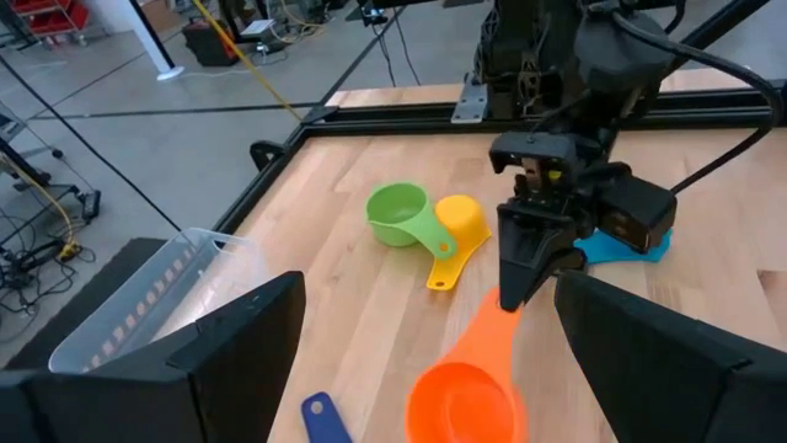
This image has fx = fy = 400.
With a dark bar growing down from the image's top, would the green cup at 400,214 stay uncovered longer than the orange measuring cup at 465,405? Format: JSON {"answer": "no"}
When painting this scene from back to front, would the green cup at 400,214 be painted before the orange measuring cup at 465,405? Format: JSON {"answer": "yes"}
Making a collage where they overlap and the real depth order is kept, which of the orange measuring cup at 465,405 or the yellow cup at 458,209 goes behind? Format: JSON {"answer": "the yellow cup"}
